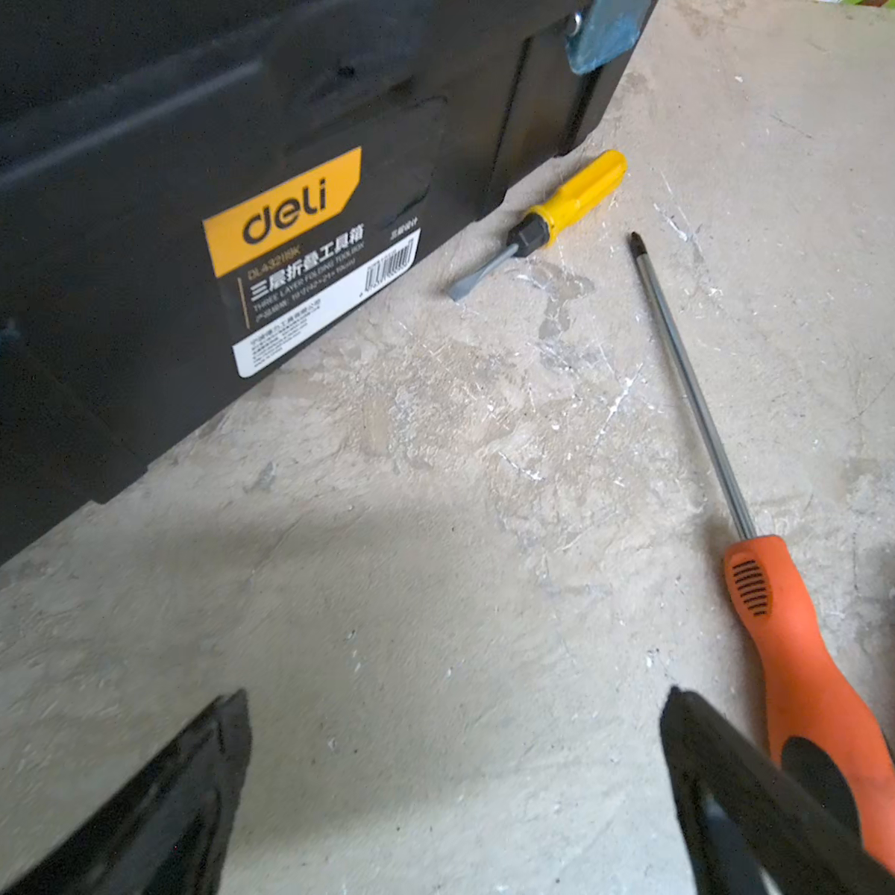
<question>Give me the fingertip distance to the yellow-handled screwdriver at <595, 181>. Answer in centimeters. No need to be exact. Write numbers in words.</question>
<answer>Twenty-four centimetres</answer>
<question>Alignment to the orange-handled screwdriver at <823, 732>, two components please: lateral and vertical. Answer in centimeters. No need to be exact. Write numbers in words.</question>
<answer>Eleven centimetres right and five centimetres down</answer>
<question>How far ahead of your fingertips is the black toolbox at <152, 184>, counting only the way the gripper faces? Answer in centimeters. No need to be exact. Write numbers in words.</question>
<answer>Four centimetres</answer>
